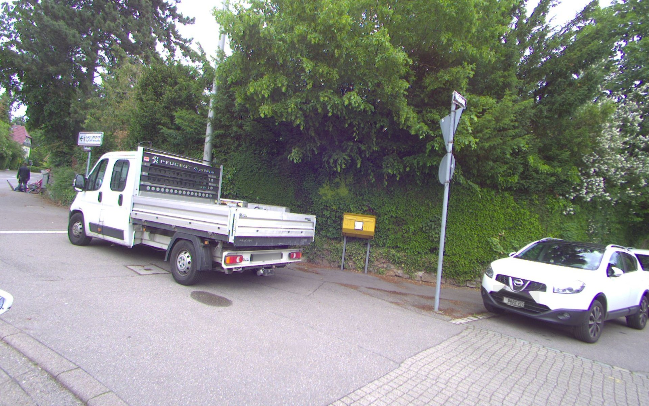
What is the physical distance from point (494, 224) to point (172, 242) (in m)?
7.86

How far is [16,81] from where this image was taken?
1604cm

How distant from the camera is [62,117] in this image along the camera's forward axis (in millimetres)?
15982

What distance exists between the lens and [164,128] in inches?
415

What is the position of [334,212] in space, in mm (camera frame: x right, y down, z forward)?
(222, 19, 9150)

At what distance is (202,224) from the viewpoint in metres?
5.15

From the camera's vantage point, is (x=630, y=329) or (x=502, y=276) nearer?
(x=502, y=276)

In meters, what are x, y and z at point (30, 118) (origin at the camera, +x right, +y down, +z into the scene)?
(-14.63, -4.48, 16.55)

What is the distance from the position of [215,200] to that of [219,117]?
2.83 meters

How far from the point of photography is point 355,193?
900 cm

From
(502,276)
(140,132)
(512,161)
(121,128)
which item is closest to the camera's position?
(502,276)

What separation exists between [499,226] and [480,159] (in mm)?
2040

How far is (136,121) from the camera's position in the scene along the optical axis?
35.4ft

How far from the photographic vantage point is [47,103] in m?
17.6

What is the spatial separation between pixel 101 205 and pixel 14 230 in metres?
3.52

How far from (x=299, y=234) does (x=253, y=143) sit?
4.51 meters

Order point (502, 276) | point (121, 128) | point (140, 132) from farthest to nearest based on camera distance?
point (121, 128) → point (140, 132) → point (502, 276)

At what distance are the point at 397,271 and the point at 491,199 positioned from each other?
10.4 feet

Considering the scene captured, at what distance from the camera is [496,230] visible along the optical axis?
8.98 metres

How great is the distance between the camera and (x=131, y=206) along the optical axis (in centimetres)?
632

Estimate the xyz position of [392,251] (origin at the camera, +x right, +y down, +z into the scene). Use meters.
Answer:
(1.79, 1.02, 8.97)

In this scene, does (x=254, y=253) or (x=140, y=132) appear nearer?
(x=254, y=253)

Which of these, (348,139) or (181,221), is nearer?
(181,221)
